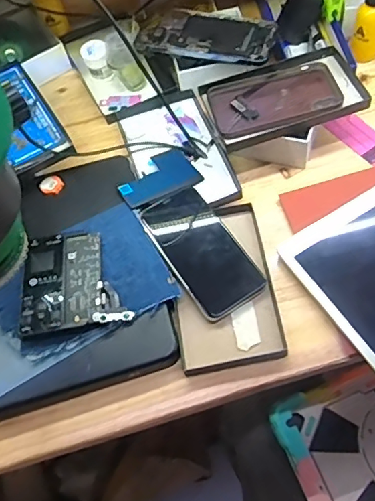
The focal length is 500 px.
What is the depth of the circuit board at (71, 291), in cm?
50.2
